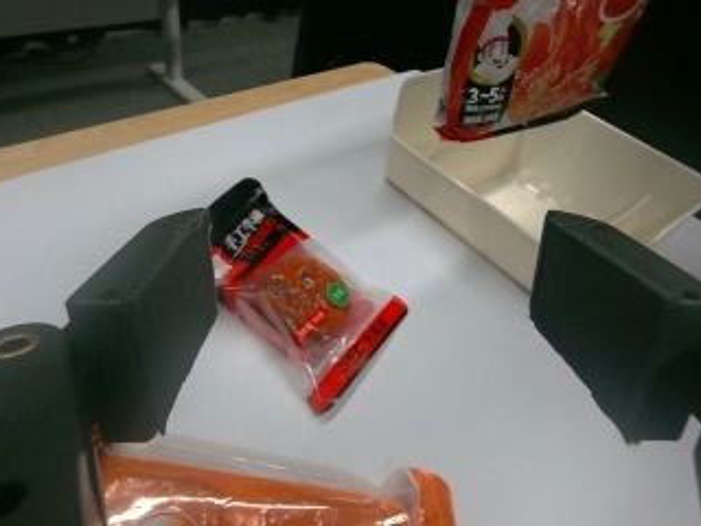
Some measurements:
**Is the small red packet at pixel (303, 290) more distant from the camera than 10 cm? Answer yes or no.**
yes

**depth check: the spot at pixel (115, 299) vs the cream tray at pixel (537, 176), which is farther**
the cream tray at pixel (537, 176)

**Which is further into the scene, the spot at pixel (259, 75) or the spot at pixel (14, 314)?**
the spot at pixel (259, 75)

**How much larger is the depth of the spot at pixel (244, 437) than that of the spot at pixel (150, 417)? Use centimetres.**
17.6 cm

